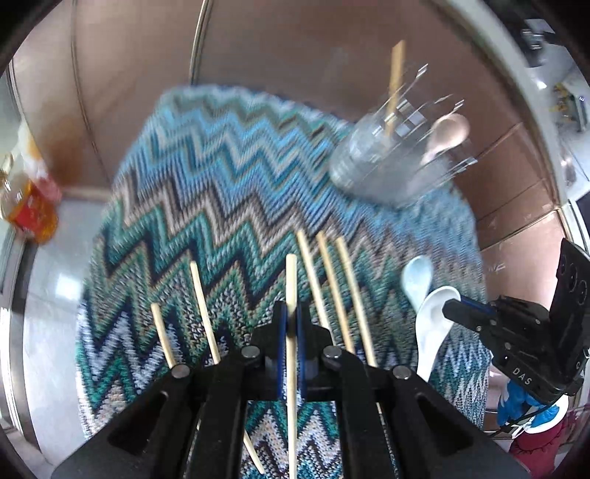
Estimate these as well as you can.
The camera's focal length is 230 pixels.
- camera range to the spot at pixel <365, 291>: 220 millimetres
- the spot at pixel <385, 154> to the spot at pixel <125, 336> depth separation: 68 millimetres
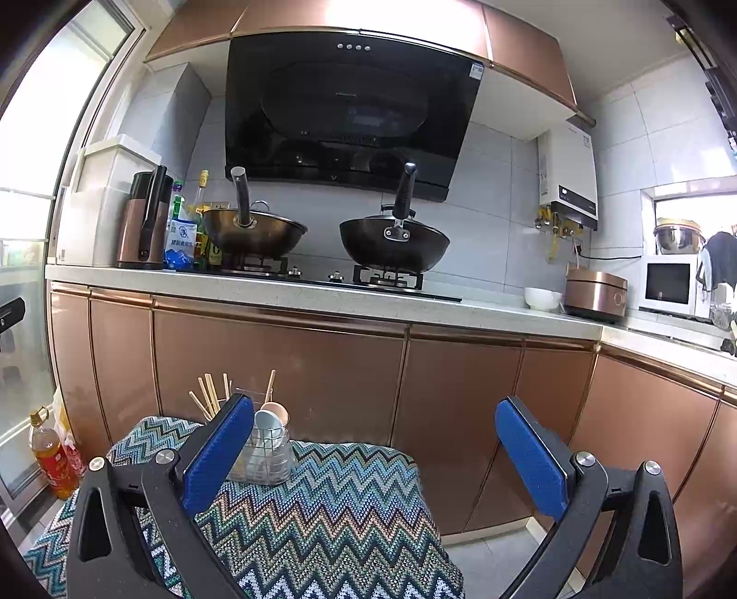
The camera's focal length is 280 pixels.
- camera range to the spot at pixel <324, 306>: 525 millimetres
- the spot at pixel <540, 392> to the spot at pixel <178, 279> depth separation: 155 millimetres
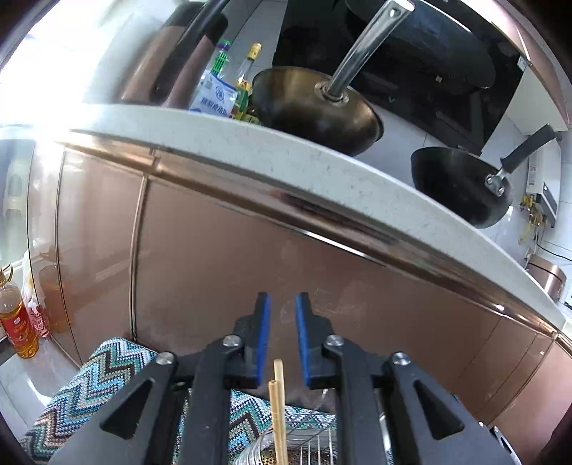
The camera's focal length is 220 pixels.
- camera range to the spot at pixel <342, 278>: 217 millimetres
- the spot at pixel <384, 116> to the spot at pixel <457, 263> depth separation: 467 millimetres
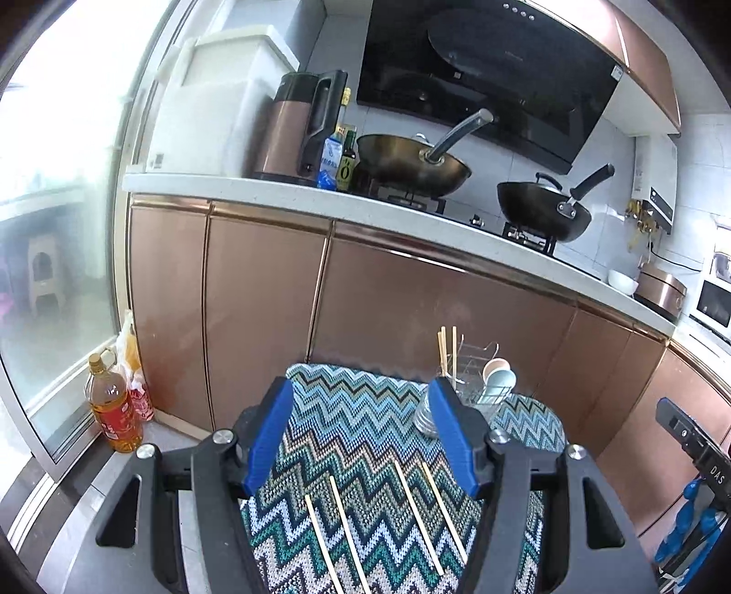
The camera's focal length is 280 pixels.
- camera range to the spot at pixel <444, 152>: 522 millimetres
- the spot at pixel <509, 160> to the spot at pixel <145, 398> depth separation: 212 millimetres
